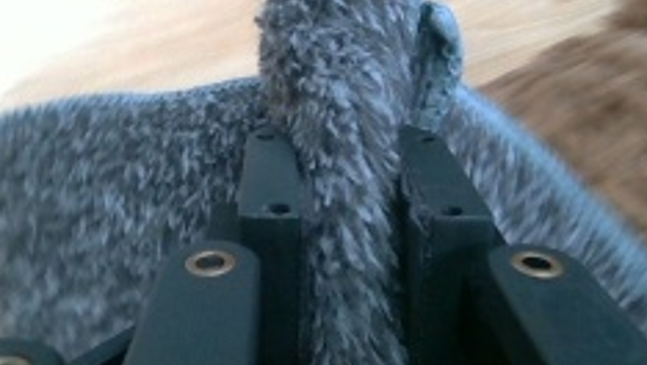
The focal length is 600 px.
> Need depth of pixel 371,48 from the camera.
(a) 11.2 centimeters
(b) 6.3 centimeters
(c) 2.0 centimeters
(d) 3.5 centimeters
a
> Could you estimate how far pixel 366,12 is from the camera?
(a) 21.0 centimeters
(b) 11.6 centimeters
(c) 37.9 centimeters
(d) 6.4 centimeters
b
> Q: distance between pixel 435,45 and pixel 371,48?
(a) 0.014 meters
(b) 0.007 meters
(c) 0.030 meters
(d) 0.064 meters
c
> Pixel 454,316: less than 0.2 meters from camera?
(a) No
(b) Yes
b
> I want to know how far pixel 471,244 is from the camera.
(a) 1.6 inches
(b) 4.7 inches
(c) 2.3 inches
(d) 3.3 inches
d
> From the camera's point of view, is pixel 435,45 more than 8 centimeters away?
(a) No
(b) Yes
b
